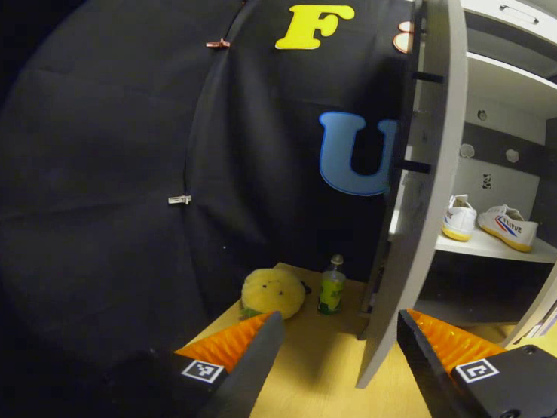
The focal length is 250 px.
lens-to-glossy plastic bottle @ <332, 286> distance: 574 mm.
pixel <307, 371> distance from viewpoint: 388 mm.
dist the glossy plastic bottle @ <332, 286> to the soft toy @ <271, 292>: 154 mm.
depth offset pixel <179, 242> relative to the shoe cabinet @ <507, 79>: 582 mm.
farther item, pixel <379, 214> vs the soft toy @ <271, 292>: Pixel <379, 214>.
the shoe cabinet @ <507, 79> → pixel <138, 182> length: 1081 mm.
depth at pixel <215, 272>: 946 mm.
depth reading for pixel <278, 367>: 399 mm.
